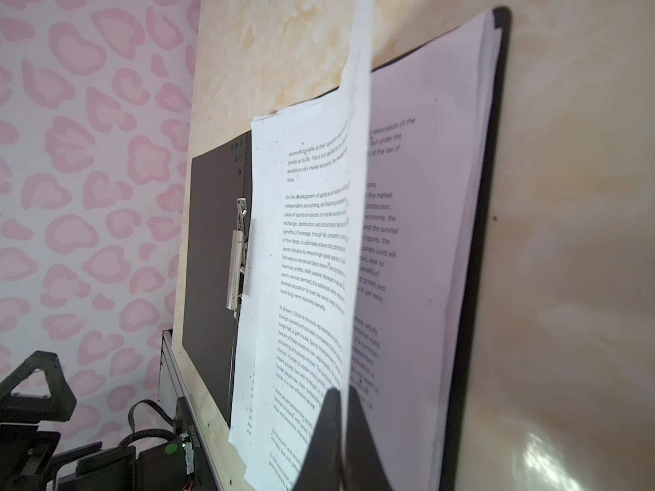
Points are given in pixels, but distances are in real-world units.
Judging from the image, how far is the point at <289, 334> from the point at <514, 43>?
20 cm.
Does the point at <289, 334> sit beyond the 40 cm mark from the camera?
No.
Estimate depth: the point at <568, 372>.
9 cm.
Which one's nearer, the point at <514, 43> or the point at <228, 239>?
The point at <514, 43>.
